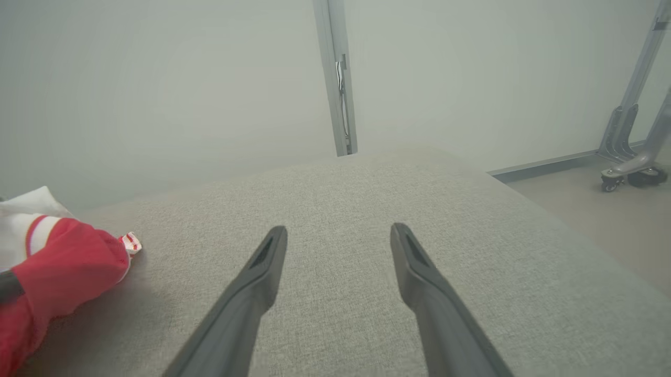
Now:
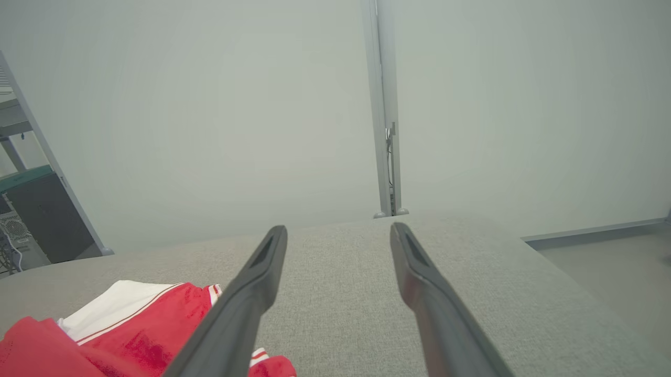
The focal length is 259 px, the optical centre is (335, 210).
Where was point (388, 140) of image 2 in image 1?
[339, 77]
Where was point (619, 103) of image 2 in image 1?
[563, 35]
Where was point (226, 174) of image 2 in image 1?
[157, 124]
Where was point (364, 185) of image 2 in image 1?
[317, 129]
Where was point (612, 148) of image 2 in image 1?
[554, 83]
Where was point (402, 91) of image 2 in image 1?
[351, 18]
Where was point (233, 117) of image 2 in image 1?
[154, 52]
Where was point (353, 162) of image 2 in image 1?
[303, 103]
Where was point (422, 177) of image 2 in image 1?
[377, 118]
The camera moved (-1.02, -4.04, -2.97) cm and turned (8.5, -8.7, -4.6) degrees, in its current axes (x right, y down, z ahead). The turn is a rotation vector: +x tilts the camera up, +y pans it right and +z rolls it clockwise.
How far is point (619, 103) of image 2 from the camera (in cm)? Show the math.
Match in image 1: (563, 35)
Lens distortion: too large to triangulate
Estimated depth ≈ 68.0 cm
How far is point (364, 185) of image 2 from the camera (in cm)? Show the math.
Match in image 1: (317, 129)
Lens distortion: small
Without the rotation = (317, 129) rotated by (-8.5, 8.7, 4.6) degrees = (361, 170)
Shift in y = 170 − 185 = -15 px
Pixels from centre = 170 − 210 = -40 px
Depth = (focal length × move down − pixels from centre × move ahead) ÷ shift = (259 × (-4.04) − (-40) × (-2.97)) ÷ (-15) = (-1046.36 − 118.8) ÷ (-15) = -1165.16 ÷ (-15) = 77.7 cm
